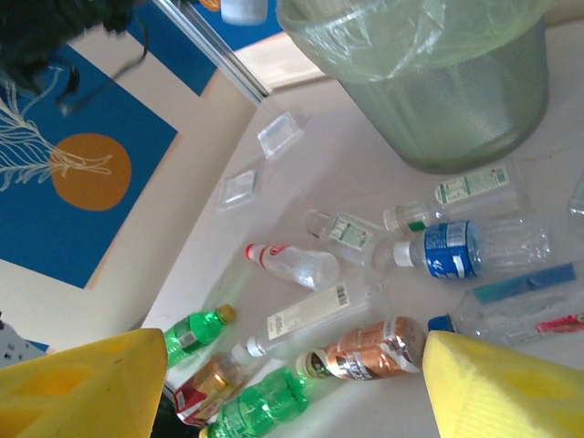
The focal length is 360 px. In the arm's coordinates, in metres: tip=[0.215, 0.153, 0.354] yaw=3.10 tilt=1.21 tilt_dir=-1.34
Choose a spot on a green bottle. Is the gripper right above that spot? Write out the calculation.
Green bottle: at (265, 405)
Going straight down, the gripper lands: below the image
Offset right in the image ≈ -0.254 m
Offset up in the image ≈ 0.056 m
Image right, in the arm's axes = (cos(yaw), sin(yaw)) = (cos(3.10), sin(3.10)) = (-0.999, 0.042)
Image up, in the arm's axes = (-sin(yaw), cos(yaw)) = (-0.042, -0.999)
Move = offset right × image right + offset up × image up = -0.254 × (-0.999, 0.042) + 0.056 × (-0.042, -0.999) = (0.251, -0.067) m
New position = tip + move = (0.215, 0.153) + (0.251, -0.067) = (0.466, 0.086) m
Length of the move = √(0.251² + (-0.067)²) = 0.260 m
Lined up (within 0.02 m)? 0.260 ≥ 0.02, so no
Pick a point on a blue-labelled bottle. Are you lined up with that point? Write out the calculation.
Blue-labelled bottle: at (456, 249)
Going straight down, the gripper lands: below the image
Offset right in the image ≈ 0.009 m
Offset up in the image ≈ 0.176 m
Image right, in the arm's axes = (cos(yaw), sin(yaw)) = (cos(3.10), sin(3.10)) = (-0.999, 0.042)
Image up, in the arm's axes = (-sin(yaw), cos(yaw)) = (-0.042, -0.999)
Move = offset right × image right + offset up × image up = 0.009 × (-0.999, 0.042) + 0.176 × (-0.042, -0.999) = (-0.016, -0.175) m
New position = tip + move = (0.215, 0.153) + (-0.016, -0.175) = (0.199, -0.022) m
Length of the move = √((-0.016)² + (-0.175)²) = 0.176 m
Lined up (within 0.02 m)? 0.176 ≥ 0.02, so no
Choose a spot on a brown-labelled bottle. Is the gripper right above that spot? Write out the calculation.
Brown-labelled bottle: at (370, 350)
Going straight down, the gripper lands: below the image
Offset right in the image ≈ -0.105 m
Offset up in the image ≈ 0.092 m
Image right, in the arm's axes = (cos(yaw), sin(yaw)) = (cos(3.10), sin(3.10)) = (-0.999, 0.042)
Image up, in the arm's axes = (-sin(yaw), cos(yaw)) = (-0.042, -0.999)
Move = offset right × image right + offset up × image up = -0.105 × (-0.999, 0.042) + 0.092 × (-0.042, -0.999) = (0.101, -0.096) m
New position = tip + move = (0.215, 0.153) + (0.101, -0.096) = (0.316, 0.057) m
Length of the move = √(0.101² + (-0.096)²) = 0.139 m
Lined up (within 0.02 m)? 0.139 ≥ 0.02, so no
